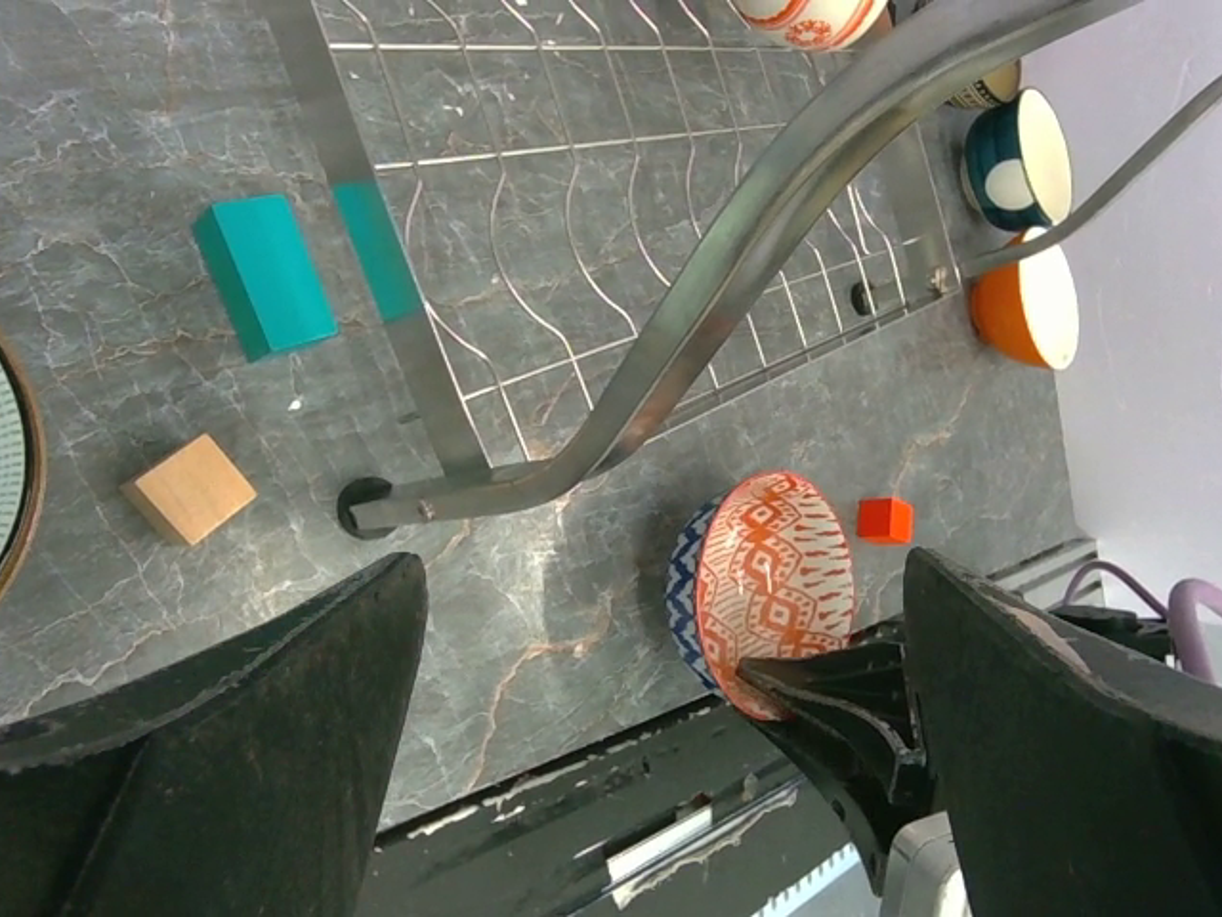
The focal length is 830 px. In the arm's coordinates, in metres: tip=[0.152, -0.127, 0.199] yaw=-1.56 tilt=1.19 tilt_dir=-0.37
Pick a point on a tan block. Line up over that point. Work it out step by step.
Tan block: pixel (189, 491)
Where the gripper would land: (285, 579)
Error right in the image ≈ -0.039 m
Error up in the image ≈ 0.025 m
Image right, in the arm's axes = (cos(yaw), sin(yaw)) = (cos(-1.56), sin(-1.56)) = (0.011, -1.000)
Image up, in the arm's axes = (-sin(yaw), cos(yaw)) = (1.000, 0.011)
Move = error right · image right + error up · image up = -0.039 · (0.011, -1.000) + 0.025 · (1.000, 0.011) = (0.025, 0.039) m
Goal = tip + move = (0.152, -0.127) + (0.025, 0.039) = (0.177, -0.088) m
Distance to move = √(0.025² + 0.039²) = 0.046 m
Lined up before the move (within 0.02 m)? 0.046 ≥ 0.02, so no
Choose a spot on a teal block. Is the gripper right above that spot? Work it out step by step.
Teal block: pixel (245, 230)
Where the gripper would land: (285, 579)
Error right in the image ≈ -0.029 m
Error up in the image ≈ 0.112 m
Image right, in the arm's axes = (cos(yaw), sin(yaw)) = (cos(-1.56), sin(-1.56)) = (0.011, -1.000)
Image up, in the arm's axes = (-sin(yaw), cos(yaw)) = (1.000, 0.011)
Move = error right · image right + error up · image up = -0.029 · (0.011, -1.000) + 0.112 · (1.000, 0.011) = (0.112, 0.030) m
Goal = tip + move = (0.152, -0.127) + (0.112, 0.030) = (0.264, -0.097) m
Distance to move = √(0.112² + 0.030²) = 0.116 m
Lined up (within 0.02 m)? 0.116 ≥ 0.02, so no
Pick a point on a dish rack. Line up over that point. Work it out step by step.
Dish rack: pixel (610, 167)
Where the gripper would land: (285, 579)
Error right in the image ≈ 0.143 m
Error up in the image ≈ 0.208 m
Image right, in the arm's axes = (cos(yaw), sin(yaw)) = (cos(-1.56), sin(-1.56)) = (0.011, -1.000)
Image up, in the arm's axes = (-sin(yaw), cos(yaw)) = (1.000, 0.011)
Move = error right · image right + error up · image up = 0.143 · (0.011, -1.000) + 0.208 · (1.000, 0.011) = (0.210, -0.141) m
Goal = tip + move = (0.152, -0.127) + (0.210, -0.141) = (0.362, -0.268) m
Distance to move = √(0.210² + (-0.141)²) = 0.253 m
Lined up before the move (within 0.02 m)? 0.253 ≥ 0.02, so no
